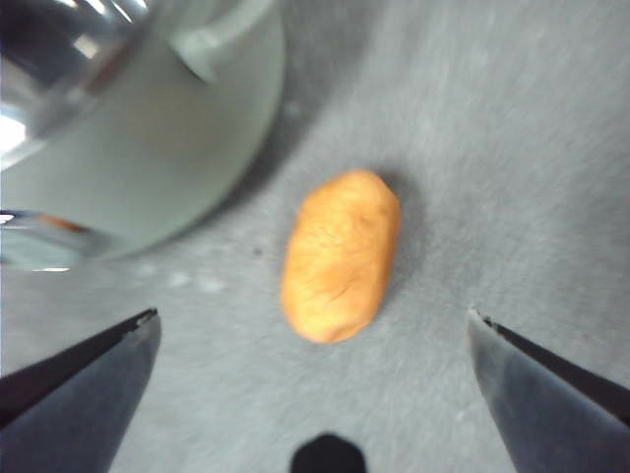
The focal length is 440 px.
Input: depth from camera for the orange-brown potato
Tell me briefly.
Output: The estimated depth of the orange-brown potato from the camera is 21.3 centimetres.
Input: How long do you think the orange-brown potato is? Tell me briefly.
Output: In real life, the orange-brown potato is about 9.0 centimetres long.
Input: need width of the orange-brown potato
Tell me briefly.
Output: Measured across, the orange-brown potato comes to 5.2 centimetres.
